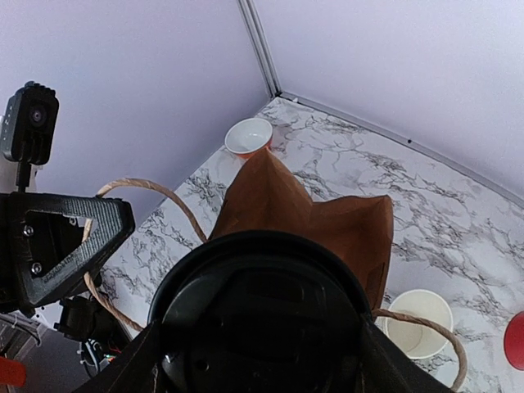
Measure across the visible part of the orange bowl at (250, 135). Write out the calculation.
Physical span ≈ 11.6 cm
Edge pixels: (227, 148), (271, 125)
Span in the image = √((271 - 227)² + (148 - 125)²) = 50 px
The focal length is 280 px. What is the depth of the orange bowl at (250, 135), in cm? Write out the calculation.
Distance from the camera = focal length · physical span / span in the image = 280 · 11.6 / 50 = 65.0 cm
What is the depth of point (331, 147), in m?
0.63
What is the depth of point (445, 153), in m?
0.53
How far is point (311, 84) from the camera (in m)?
0.72
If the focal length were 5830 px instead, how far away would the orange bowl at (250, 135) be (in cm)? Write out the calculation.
Distance from the camera = focal length · physical span / span in the image = 5830 · 11.6 / 50 = 1352.6 cm
